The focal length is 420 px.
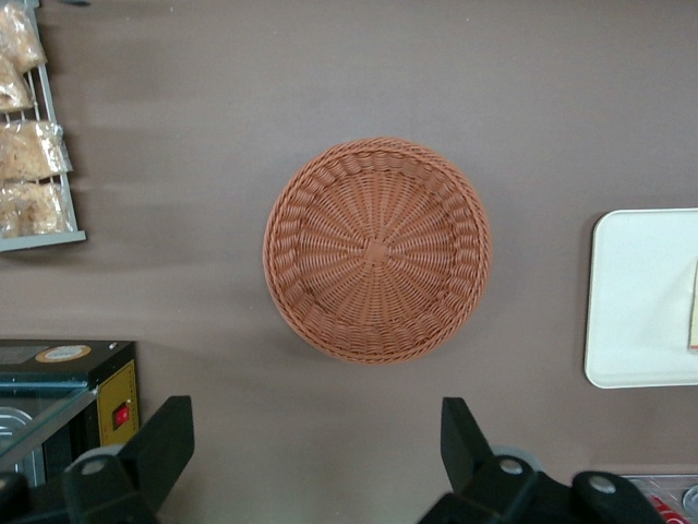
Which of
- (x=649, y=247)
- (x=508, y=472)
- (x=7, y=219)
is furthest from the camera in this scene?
(x=649, y=247)

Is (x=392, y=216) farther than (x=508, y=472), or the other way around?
(x=392, y=216)

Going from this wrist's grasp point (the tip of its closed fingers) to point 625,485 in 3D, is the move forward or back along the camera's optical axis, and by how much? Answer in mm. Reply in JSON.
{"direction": "back", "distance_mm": 69}

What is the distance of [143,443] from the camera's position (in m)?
0.12

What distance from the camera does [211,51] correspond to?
1.811 ft

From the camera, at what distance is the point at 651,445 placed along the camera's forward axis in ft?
2.16

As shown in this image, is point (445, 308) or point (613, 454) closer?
point (445, 308)

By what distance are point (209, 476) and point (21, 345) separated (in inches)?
12.95

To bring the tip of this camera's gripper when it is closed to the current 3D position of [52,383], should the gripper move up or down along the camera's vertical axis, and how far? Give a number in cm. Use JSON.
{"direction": "down", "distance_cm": 8.3}

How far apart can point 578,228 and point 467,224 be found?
0.18 metres

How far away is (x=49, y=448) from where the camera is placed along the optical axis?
483mm

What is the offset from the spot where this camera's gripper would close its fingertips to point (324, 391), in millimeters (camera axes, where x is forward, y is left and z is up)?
(468, 29, -132)

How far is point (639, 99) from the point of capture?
574 millimetres

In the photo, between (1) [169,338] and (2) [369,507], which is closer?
(1) [169,338]

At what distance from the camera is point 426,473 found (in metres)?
0.66

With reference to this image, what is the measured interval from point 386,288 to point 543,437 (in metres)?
0.35

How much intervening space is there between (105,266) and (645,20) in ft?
2.65

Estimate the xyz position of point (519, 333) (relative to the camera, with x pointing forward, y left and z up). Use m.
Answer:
(0.624, -0.248, -0.097)

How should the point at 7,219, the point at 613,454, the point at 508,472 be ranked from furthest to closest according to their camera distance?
the point at 613,454 > the point at 7,219 > the point at 508,472

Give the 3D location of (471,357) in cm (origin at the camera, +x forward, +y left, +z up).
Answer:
(62.8, -17.8, -13.3)

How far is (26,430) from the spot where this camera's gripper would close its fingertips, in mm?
395

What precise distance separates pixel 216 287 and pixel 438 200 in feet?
1.09

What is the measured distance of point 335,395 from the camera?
0.63 m

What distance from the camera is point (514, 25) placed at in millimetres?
555

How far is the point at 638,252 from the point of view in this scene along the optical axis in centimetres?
60.5

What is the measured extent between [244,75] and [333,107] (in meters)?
0.12

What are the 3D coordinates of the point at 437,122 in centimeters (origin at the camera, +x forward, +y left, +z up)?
(57.3, -11.7, 19.6)
